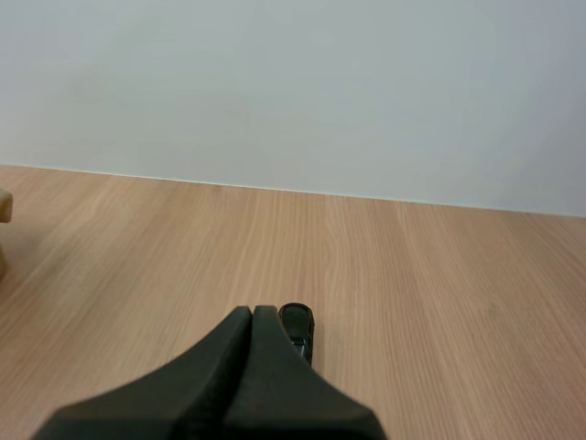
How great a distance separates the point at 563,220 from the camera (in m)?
0.421

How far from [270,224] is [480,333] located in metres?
0.218

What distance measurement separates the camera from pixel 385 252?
352 millimetres

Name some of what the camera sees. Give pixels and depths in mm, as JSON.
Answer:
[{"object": "car", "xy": [299, 328], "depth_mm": 247}]

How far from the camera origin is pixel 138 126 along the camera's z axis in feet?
1.318

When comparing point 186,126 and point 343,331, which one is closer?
point 343,331

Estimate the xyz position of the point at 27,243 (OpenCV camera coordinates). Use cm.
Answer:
(-25.3, 1.9, 33.1)

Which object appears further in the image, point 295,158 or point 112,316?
point 295,158

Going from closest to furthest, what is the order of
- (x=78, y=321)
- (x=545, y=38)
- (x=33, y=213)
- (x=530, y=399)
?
(x=530, y=399)
(x=78, y=321)
(x=545, y=38)
(x=33, y=213)

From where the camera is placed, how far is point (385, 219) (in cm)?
39.9

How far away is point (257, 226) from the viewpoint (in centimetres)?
37.3

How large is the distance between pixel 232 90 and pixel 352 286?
23.5cm

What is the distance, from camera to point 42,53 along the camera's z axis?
1.185ft

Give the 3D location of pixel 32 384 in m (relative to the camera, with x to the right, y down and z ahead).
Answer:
(-0.167, 0.102, 0.223)

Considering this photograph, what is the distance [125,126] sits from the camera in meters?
0.403

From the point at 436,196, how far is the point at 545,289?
153 mm

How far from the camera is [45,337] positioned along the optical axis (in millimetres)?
251

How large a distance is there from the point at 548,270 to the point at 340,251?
0.206 m
